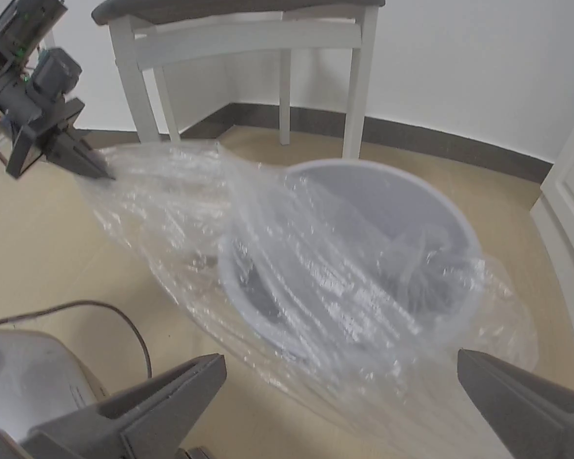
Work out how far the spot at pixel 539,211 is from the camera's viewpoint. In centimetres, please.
48 centimetres

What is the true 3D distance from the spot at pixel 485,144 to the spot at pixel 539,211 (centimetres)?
29 centimetres

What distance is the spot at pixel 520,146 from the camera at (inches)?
23 inches

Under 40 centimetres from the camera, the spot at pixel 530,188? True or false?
false

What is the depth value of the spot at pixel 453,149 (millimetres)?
703 millimetres

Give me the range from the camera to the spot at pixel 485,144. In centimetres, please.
64 centimetres

